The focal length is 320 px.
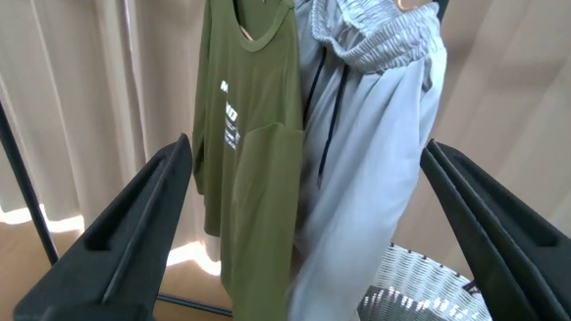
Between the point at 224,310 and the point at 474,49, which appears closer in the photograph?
the point at 474,49

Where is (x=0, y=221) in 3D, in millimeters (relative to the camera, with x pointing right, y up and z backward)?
(-1037, -221, -1157)

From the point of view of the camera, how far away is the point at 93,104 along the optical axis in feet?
2.72

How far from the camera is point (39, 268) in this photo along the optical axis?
3.440 feet

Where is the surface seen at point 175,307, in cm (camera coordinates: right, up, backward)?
(-33.8, -45.3, -97.6)

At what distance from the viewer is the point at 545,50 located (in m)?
0.69

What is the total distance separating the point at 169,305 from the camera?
0.98 metres

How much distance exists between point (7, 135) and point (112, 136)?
246 mm

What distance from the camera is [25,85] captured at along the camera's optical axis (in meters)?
0.82

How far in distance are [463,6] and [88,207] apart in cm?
121.6

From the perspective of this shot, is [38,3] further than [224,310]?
No

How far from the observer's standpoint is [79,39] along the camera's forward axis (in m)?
0.72

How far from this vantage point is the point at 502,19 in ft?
2.17

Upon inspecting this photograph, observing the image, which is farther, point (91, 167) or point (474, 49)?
point (91, 167)

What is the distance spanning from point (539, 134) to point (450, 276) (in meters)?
0.42

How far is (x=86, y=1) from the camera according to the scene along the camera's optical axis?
66.4cm

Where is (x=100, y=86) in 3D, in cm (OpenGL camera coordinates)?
(-45.7, 18.2, -79.5)

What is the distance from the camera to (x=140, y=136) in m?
0.90

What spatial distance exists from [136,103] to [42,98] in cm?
26.3

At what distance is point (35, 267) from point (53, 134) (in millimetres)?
472

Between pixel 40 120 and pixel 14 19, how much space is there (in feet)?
0.88
